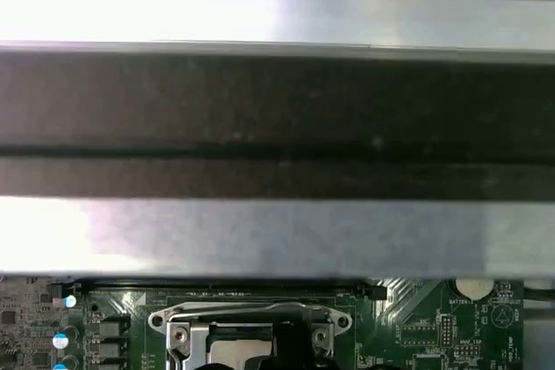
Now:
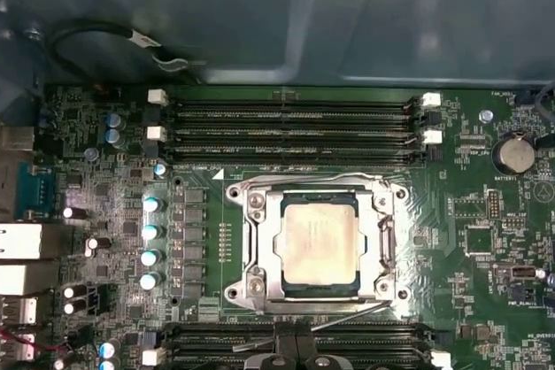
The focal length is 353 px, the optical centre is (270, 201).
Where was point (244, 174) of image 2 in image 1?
[169, 300]
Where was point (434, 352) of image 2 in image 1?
out of view
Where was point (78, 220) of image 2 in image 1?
out of view
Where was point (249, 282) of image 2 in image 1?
out of view
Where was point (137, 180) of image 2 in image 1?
[49, 306]
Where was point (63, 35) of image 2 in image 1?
out of view
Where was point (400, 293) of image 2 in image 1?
out of view
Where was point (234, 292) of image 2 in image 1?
out of view
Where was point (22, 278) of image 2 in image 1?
out of view
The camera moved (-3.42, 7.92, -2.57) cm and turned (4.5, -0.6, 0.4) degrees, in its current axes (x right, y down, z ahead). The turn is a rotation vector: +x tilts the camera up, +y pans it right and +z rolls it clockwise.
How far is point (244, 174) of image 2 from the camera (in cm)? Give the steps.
Match in image 1: (169, 300)
Lens distortion: small
Corrected for the turn = (169, 300) rotated by (-4.5, 0.6, -0.4) degrees = (171, 331)
Parallax in y = 331 − 174 = 157 px
Pixels from centre = 331 − 201 = 130 px
Depth = (focal length × move down − pixels from centre × move ahead) / parallax = (353 × 7.92 − 130 × (-2.57)) / 157 = (2795.76 − (-334.1)) / 157 = 3129.86 / 157 = 19.9 cm
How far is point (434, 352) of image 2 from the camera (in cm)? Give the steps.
Match in image 1: out of view, so can't triangulate
Depth by eye ≈ 17.5 cm
